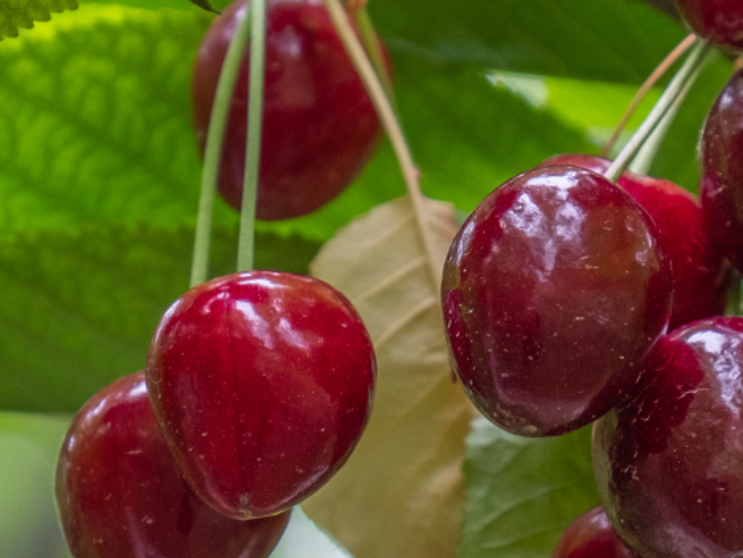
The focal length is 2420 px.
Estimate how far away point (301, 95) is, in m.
0.301
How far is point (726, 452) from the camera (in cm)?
22.9
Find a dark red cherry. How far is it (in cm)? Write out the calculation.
Position in the image: (555, 300)
Opposite edges: (526, 433), (580, 170)
Span in the image = sqrt((580 - 526)^2 + (433 - 170)^2) = 268 px
Actual span ≈ 2.6 cm
Depth = focal length * actual span / span in the image = 2420 * 2.6 / 268 = 23.5 cm
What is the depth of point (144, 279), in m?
0.316
